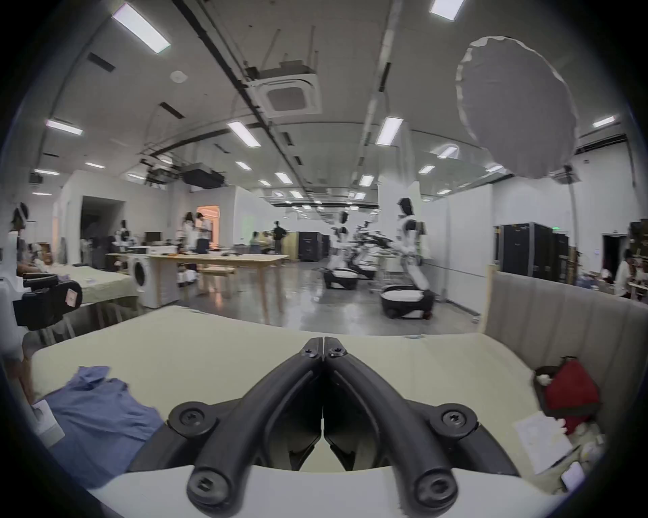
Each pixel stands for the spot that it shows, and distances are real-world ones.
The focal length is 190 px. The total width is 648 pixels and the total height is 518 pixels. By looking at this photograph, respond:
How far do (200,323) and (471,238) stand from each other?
3138mm

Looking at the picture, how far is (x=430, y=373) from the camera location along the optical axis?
542mm

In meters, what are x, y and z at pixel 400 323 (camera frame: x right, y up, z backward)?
(0.915, -0.768, -2.093)

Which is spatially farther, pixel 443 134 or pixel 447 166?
pixel 447 166

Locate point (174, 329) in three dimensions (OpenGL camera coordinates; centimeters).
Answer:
(-78.0, -36.8, -75.9)

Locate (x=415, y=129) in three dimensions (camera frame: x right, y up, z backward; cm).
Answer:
(313.1, 447.3, -511.5)

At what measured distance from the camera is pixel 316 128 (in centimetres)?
579.2

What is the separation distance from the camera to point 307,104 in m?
2.511

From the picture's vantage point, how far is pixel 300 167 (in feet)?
27.766

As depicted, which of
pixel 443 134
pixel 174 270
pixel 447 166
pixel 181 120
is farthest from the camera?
pixel 447 166

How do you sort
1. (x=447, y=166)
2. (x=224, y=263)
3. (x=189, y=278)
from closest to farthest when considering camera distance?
(x=224, y=263)
(x=189, y=278)
(x=447, y=166)

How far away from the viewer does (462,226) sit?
2373 millimetres

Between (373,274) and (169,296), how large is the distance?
4298 millimetres

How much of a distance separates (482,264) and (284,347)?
2.591 metres

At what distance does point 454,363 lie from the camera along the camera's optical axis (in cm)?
57.4

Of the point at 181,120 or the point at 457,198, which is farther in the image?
the point at 181,120

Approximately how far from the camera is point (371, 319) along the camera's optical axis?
2.278 metres

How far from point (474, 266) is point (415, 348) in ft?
7.238

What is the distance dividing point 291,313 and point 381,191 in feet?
15.744

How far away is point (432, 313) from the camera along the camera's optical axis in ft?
7.028

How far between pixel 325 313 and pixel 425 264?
2.305m

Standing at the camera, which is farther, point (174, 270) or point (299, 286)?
point (299, 286)

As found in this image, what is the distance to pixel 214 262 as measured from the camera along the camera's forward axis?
1751mm
